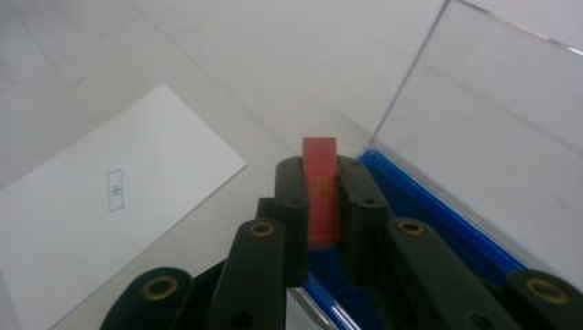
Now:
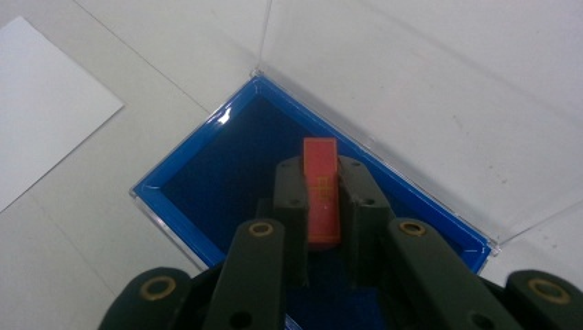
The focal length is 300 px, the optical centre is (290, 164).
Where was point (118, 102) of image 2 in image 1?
[242, 161]
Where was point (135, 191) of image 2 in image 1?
hidden
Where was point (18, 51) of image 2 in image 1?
[162, 111]
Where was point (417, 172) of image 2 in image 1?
[523, 251]
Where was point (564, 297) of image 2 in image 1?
on the gripper
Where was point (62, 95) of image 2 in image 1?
[195, 151]
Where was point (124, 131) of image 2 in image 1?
[247, 187]
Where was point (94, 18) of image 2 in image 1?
[221, 86]
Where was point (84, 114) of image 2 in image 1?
[213, 169]
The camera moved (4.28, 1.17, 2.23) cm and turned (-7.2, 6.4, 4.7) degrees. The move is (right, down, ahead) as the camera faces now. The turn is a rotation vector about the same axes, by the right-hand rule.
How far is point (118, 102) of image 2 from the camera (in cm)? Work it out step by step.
Match in image 1: (242, 161)
Lens distortion: small
Corrected for the turn = (242, 161) rotated by (7.2, -6.4, -4.7) degrees = (205, 128)
Parallax in x = 205 - 118 = 87 px
Pixels from centre = 205 - 290 = -85 px
Depth = (focal length * move right - pixels from centre * move ahead) / parallax = (300 * 4.28 - (-85) * 2.23) / 87 = (1284 - (-189.55)) / 87 = 1473.55 / 87 = 16.9 cm
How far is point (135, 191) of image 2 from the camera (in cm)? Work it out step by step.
Match in image 1: hidden, so can't triangulate
Estimated depth ~ 13.2 cm
